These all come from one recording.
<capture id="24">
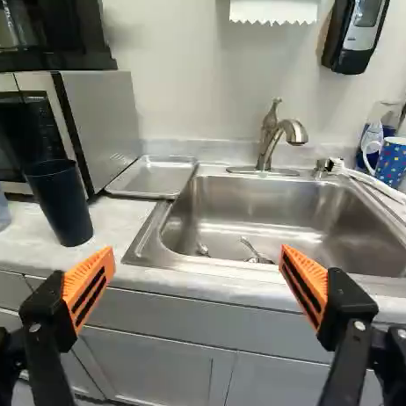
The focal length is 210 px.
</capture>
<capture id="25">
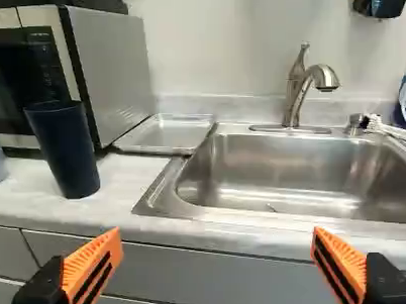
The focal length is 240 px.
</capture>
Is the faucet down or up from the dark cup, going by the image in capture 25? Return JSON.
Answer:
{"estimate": "up"}
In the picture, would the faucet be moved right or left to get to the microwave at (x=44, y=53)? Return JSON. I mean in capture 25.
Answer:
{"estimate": "left"}
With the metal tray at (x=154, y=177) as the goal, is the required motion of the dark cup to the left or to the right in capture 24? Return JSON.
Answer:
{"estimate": "right"}
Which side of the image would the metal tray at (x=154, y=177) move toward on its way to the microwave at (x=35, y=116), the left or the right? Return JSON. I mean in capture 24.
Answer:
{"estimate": "left"}
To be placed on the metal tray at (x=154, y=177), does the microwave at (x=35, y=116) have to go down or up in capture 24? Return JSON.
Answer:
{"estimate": "down"}
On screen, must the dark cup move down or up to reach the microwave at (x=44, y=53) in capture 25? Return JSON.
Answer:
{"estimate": "up"}
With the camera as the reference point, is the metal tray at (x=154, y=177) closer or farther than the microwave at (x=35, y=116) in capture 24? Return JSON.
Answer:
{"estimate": "farther"}
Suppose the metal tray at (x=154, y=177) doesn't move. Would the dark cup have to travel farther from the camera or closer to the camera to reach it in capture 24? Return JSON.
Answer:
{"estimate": "farther"}
